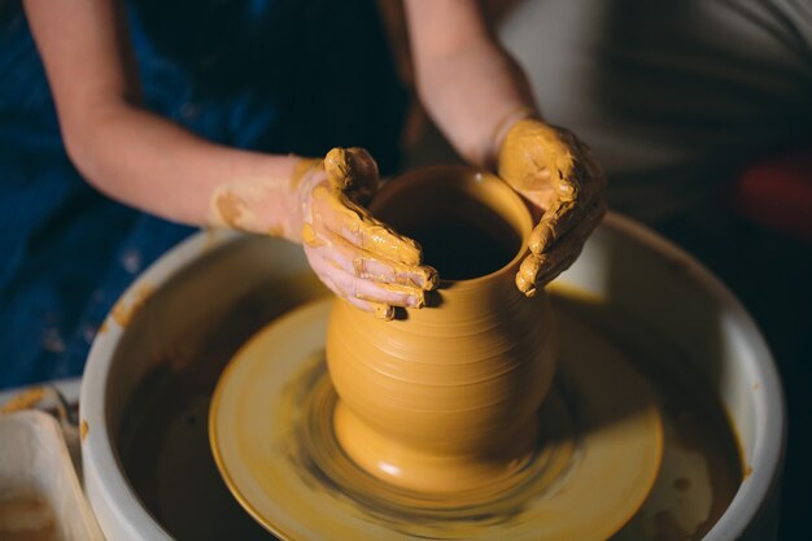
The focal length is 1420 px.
Give your best guess for how wide the clay vase is.
Roughly 15.3 centimeters

Actual length of the clay vase, please.
Roughly 22.0 centimeters

Let me know the depth of the clay vase.
Roughly 91.6 centimeters

